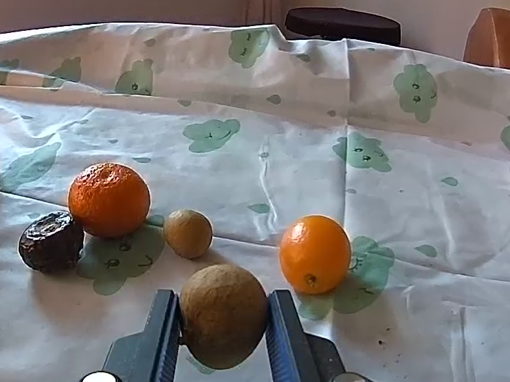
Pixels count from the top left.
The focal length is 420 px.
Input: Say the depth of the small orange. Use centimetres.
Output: 19.0
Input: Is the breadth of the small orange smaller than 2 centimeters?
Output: no
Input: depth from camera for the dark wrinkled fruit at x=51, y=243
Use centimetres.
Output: 20.0
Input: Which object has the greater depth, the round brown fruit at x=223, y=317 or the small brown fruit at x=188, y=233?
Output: small brown fruit
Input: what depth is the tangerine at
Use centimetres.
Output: 22.2
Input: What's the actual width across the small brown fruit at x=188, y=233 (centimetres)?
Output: 2.7
